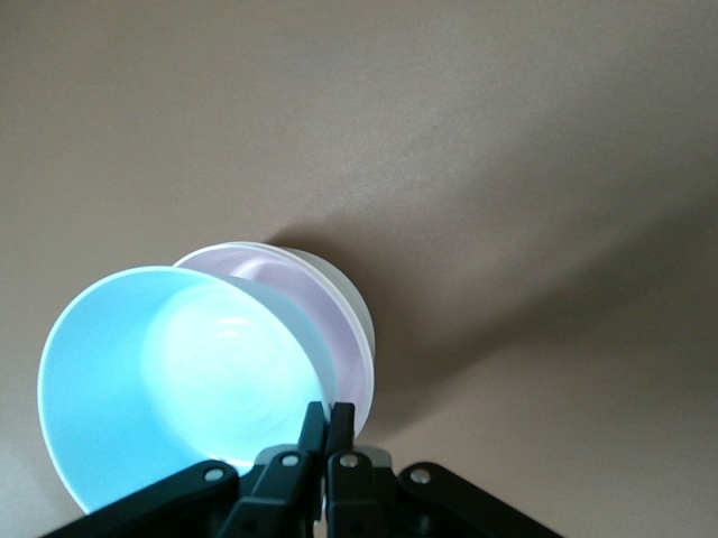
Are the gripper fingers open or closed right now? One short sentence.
The gripper fingers look closed, with their tips together or nearly so.
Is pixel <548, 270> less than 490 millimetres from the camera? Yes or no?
yes
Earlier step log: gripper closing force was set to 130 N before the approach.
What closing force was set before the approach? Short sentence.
The closing force was set to 130 N.
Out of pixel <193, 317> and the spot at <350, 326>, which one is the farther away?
The spot at <350, 326>, it's more distant.
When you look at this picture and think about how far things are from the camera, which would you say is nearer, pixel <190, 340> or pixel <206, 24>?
Pixel <190, 340> is closest.
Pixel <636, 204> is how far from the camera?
The camera is 187 millimetres from pixel <636, 204>.
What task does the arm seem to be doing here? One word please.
Stacking
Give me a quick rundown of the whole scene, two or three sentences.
A light blue cup-like container sits in front of a pale lilac or white one, partly covering it, on a plain beige-grey surface. A black gripper reaches in from the bottom edge near the blue container's rim. Light brightens the inside of the blue container, and a long shadow stretches off to the right.
